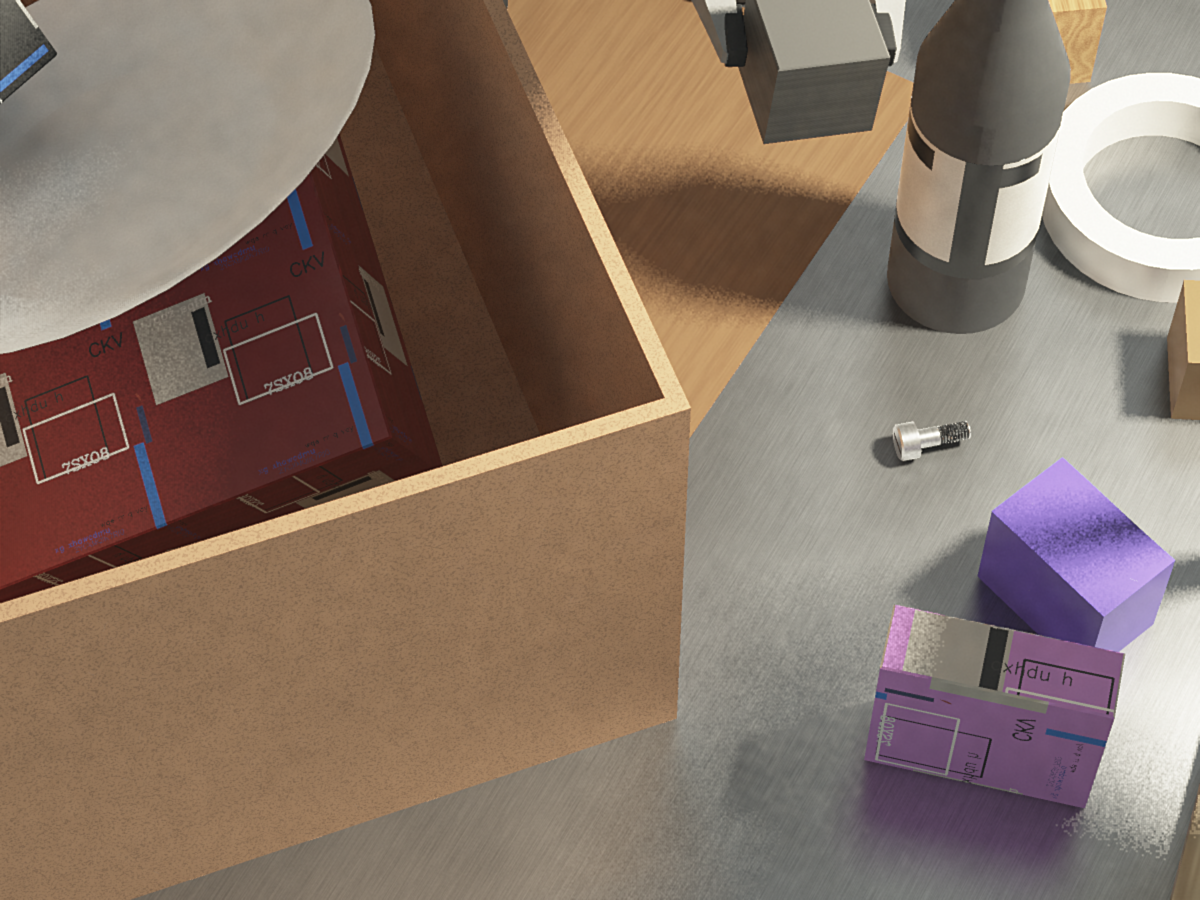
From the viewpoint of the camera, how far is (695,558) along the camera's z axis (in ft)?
3.735

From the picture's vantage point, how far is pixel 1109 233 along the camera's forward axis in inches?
47.09

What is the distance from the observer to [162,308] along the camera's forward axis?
105.9cm

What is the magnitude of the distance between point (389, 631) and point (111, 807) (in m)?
0.123

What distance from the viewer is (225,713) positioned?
38.15 inches

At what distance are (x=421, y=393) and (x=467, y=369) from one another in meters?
0.022

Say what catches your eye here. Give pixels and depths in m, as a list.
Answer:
- cube (813, 67): 0.847 m
- box (993, 706): 1.029 m

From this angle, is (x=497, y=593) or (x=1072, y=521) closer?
(x=497, y=593)

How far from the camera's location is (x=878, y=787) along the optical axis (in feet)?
3.554

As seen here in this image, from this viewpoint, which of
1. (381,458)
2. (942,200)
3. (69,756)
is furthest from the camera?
(942,200)

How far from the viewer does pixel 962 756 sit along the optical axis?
1.067 m

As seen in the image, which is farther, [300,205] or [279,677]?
[300,205]

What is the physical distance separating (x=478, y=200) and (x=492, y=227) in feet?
0.060

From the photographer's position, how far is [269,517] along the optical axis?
106.9cm

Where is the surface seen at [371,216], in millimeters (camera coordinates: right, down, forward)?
(-100, -102, 1228)

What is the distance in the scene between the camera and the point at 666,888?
1.061 metres

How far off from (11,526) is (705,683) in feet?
0.900

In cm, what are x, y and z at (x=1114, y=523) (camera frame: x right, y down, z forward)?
(19.9, 2.8, 108.8)
